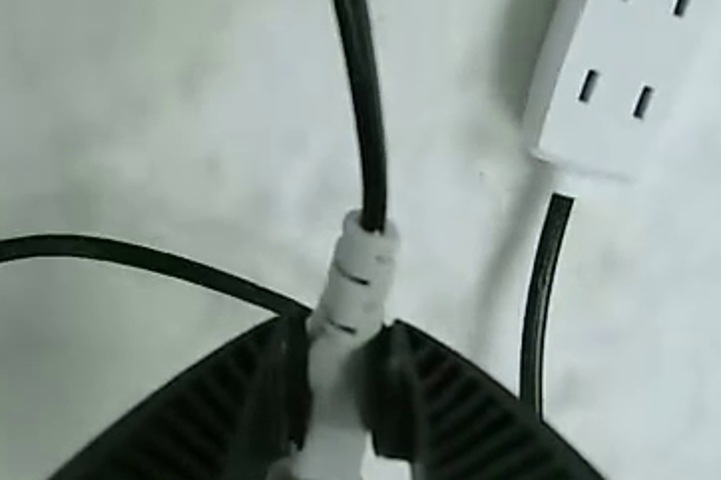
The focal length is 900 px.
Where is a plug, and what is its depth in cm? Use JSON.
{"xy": [634, 6], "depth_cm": 17.9}
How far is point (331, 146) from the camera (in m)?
0.217
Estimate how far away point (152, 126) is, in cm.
21.9
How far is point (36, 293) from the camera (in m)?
0.232
